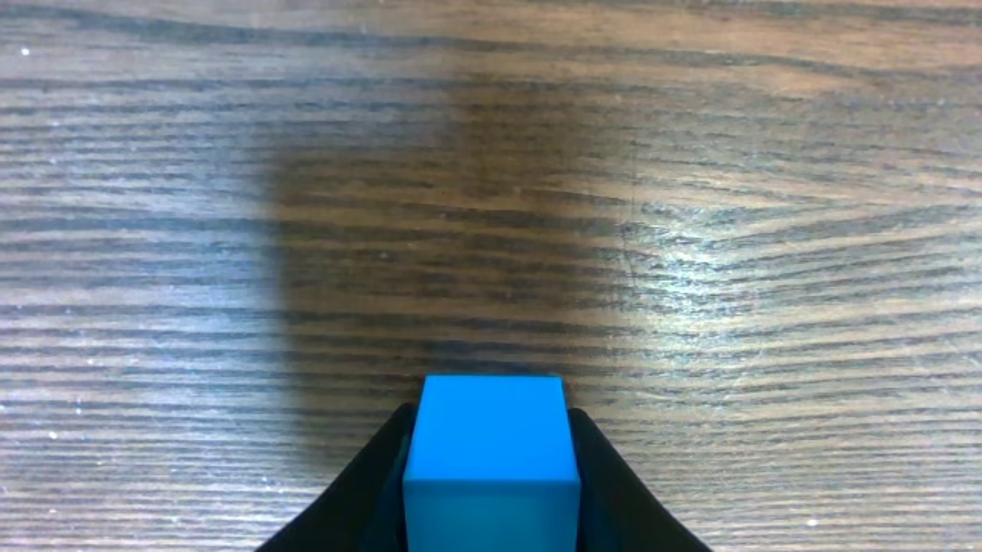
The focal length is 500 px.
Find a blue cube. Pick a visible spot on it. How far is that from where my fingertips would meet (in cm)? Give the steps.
Where the fingertips would meet: at (490, 435), depth ≈ 9.9 cm
Blue cube: at (493, 477), depth ≈ 7.0 cm
Ahead = object depth − fingertip depth = 7.0 − 9.9 = -2.9 cm
Right of the fingertips ≈ 0.0 cm
Down from the fingertips ≈ -0.3 cm
Total distance = √(ahead² + right² + down²) = √((-2.9)² + 0.0² + (-0.3)²) = 2.9 cm
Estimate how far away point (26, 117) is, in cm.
7.8
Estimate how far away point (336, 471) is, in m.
0.10
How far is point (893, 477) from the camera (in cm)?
10.3
